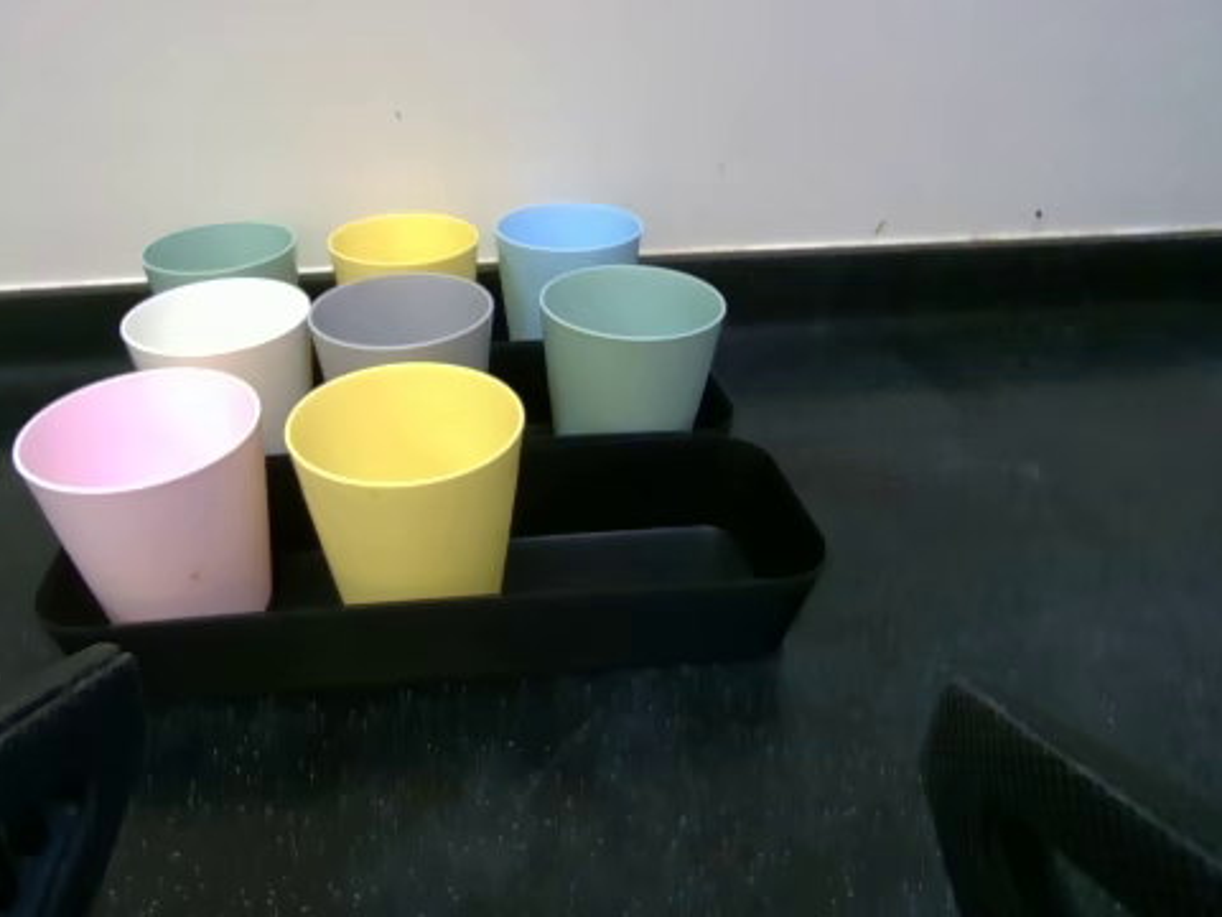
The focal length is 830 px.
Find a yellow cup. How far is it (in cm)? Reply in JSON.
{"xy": [403, 431], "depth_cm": 30.4}
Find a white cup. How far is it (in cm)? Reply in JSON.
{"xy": [222, 327], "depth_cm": 36.0}
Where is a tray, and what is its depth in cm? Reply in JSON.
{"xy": [665, 546], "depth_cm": 34.2}
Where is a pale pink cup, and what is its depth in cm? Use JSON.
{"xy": [138, 457], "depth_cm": 29.8}
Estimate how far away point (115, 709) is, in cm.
9.3
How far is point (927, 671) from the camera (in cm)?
28.5
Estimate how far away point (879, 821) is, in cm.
23.8
